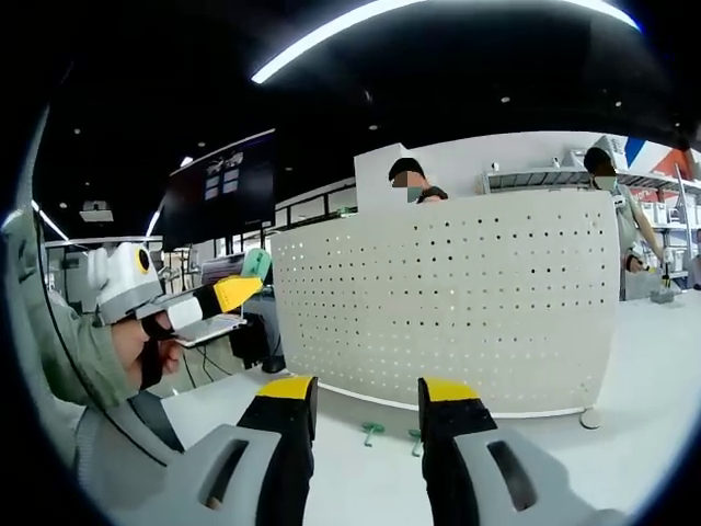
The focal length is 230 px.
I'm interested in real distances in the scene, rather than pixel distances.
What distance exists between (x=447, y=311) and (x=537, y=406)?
249mm

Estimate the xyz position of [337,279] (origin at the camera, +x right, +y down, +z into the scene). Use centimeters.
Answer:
(-4.7, 2.0, 44.6)

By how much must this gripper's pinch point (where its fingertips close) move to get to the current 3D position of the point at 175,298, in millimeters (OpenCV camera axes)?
(-174, -30, 25)

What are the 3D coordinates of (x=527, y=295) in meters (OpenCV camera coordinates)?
(0.240, 0.037, 0.275)

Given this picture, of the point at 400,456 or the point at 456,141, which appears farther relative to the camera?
the point at 456,141

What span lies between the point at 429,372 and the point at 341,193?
407.1 cm

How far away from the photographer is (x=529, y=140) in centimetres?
197.8

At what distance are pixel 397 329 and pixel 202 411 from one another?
452 mm

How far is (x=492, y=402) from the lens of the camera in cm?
30.3

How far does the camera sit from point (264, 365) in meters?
0.587

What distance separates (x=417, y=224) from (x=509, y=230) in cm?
14.5

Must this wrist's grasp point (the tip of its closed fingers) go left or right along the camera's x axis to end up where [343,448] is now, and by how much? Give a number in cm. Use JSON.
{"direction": "left", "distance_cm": 4.1}

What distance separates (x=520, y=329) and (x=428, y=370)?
0.558ft

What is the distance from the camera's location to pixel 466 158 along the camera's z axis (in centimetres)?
247.6

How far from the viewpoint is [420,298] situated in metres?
0.364

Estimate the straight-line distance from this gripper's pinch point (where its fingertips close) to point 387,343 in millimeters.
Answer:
286

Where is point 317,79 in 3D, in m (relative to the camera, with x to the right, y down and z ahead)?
(-0.456, -1.910, 1.717)

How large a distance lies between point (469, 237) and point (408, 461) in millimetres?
343

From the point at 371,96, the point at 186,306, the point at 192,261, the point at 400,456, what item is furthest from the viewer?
the point at 192,261

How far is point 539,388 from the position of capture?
0.260m

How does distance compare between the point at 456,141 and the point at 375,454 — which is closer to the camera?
the point at 375,454

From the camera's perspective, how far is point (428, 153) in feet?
9.018

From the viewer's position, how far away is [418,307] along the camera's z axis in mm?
366

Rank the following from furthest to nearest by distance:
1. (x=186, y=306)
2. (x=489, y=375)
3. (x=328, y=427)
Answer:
(x=328, y=427), (x=489, y=375), (x=186, y=306)

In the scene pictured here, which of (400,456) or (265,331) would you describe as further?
(265,331)

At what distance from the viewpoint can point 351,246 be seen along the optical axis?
425 mm

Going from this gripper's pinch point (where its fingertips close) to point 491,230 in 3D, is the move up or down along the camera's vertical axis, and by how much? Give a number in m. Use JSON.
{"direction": "up", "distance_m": 0.112}
